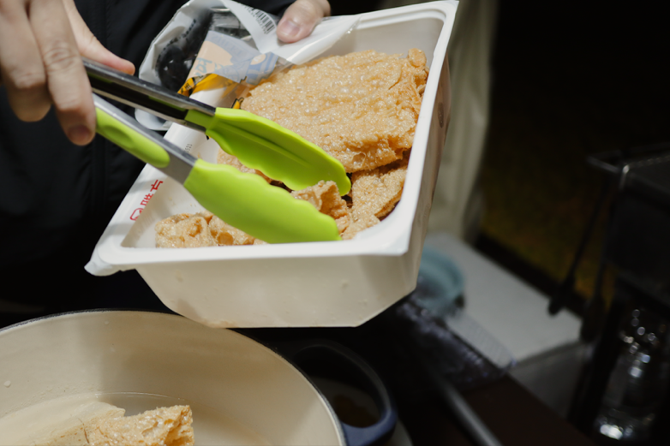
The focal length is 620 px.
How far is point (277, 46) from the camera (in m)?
0.450
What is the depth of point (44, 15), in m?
0.280
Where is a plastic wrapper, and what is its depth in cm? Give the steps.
Location: (227, 50)
Edge pixels: (141, 67), (355, 22)
Apparent size = sqrt((355 - 141)**2 + (67 - 22)**2) = 219 px
Real size ~ 15.5 cm
Depth = focal length * real size / apparent size = 620 * 15.5 / 219 = 43.9 cm
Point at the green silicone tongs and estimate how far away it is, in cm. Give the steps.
Location: (228, 131)
Edge pixels: (84, 64), (349, 182)
Apparent size = sqrt((349 - 84)**2 + (182 - 64)**2) = 290 px
Real size ~ 16.5 cm
Depth = focal length * real size / apparent size = 620 * 16.5 / 290 = 35.3 cm
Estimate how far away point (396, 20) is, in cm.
43.8
